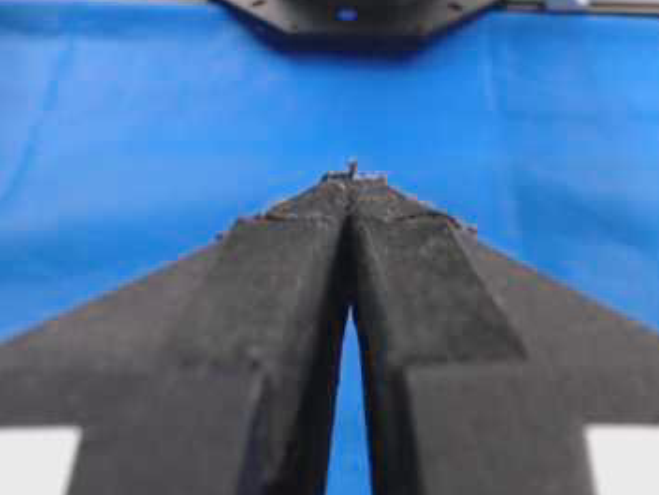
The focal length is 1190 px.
Depth of the surface at <221, 15> from the viewer?
(A) 1306 millimeters
(B) 438 millimeters
(C) 756 millimeters
(C) 756 millimeters
Which is farther from the spot the photo was taken from, the surface at <197, 259> or the surface at <510, 214>?
(A) the surface at <197, 259>
(B) the surface at <510, 214>
(B) the surface at <510, 214>
Any idea how far the surface at <437, 175> is from the surface at <498, 186>?
(A) 16 millimeters
(B) 33 millimeters
(B) 33 millimeters
Depth of the surface at <437, 175> from the viewer?
(A) 2318 millimeters
(B) 4442 millimeters
(C) 631 millimeters
(D) 1209 millimeters
(C) 631 millimeters
